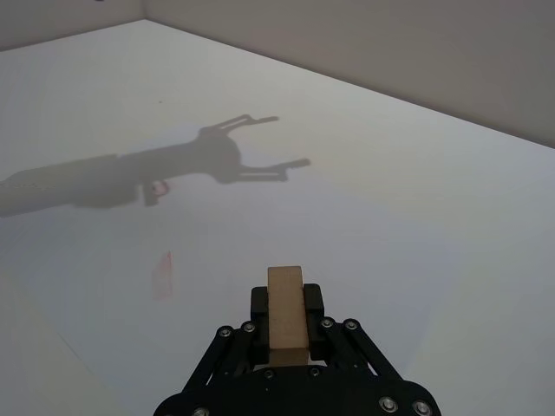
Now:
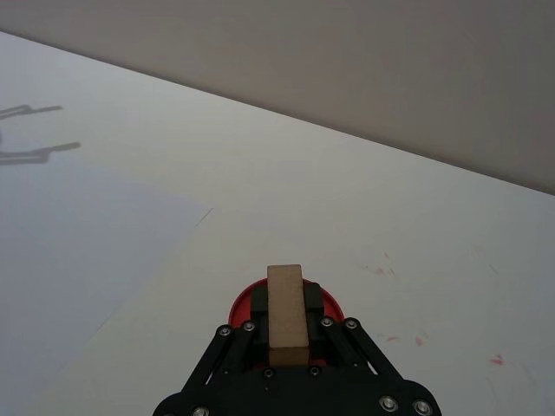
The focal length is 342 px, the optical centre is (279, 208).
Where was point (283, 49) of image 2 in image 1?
[535, 65]
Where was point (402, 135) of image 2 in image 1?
out of view
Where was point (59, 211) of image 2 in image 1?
[312, 239]
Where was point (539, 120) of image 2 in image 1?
out of view
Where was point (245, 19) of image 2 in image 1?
[492, 29]
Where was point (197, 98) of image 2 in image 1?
[407, 113]
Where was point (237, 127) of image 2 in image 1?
[464, 153]
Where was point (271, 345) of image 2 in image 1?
moved
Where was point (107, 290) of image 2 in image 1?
[388, 345]
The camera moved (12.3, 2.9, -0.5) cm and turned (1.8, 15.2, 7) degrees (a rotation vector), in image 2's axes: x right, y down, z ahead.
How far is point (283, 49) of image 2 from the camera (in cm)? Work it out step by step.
Match in image 1: (535, 65)
Lens distortion: small
Without the rotation = (535, 65) rotated by (-1.8, -15.2, -7) degrees = (398, 75)
Disparity in x = 398 - 283 = 115 px
Pixels from centre = 398 - 279 = 119 px
Depth = (focal length * move right - pixels from centre * move ahead) / disparity = (342 * 12.3 - 119 * (-0.5)) / 115 = (4206.6 - (-59.5)) / 115 = 4266.1 / 115 = 37.1 cm
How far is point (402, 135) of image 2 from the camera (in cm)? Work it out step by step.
Match in image 1: out of view, so can't triangulate
Depth: about 36.3 cm
